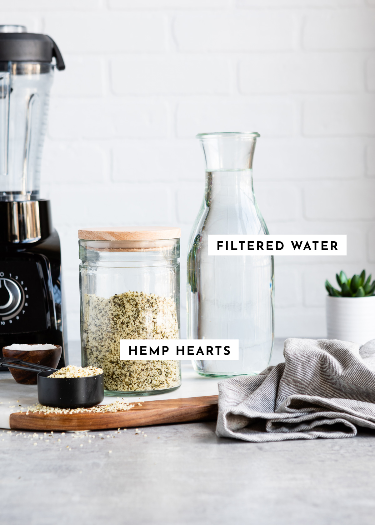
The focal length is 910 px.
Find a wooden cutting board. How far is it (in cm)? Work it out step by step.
Pixel: (123, 417)
Endpoints: (10, 425), (216, 408)
Size in the image = sqrt((216 - 10)^2 + (425 - 408)^2) = 207 px
Actual size ≈ 18.9 cm
Depth = focal length * actual size / size in the image = 910 * 18.9 / 207 = 83.1 cm
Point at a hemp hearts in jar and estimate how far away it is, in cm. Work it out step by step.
Pixel: (129, 306)
Endpoints: (128, 229), (131, 394)
Size in the image = sqrt((131 - 128)^2 + (394 - 229)^2) = 165 px
Actual size ≈ 16.2 cm
Depth = focal length * actual size / size in the image = 910 * 16.2 / 165 = 89.3 cm
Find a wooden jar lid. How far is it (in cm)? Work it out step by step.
Pixel: (129, 233)
Endpoints: (78, 233), (180, 232)
Size in the image = sqrt((180 - 78)^2 + (233 - 232)^2) = 102 px
Actual size ≈ 9.9 cm
Depth = focal length * actual size / size in the image = 910 * 9.9 / 102 = 88.3 cm
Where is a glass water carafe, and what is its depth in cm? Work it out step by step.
Pixel: (229, 277)
Endpoints: (225, 134), (232, 376)
Size in the image = sqrt((232 - 225)^2 + (376 - 134)^2) = 242 px
Actual size ≈ 25.2 cm
Depth = focal length * actual size / size in the image = 910 * 25.2 / 242 = 94.8 cm
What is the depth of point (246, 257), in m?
0.943
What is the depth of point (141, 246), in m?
0.886
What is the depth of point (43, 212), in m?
0.978
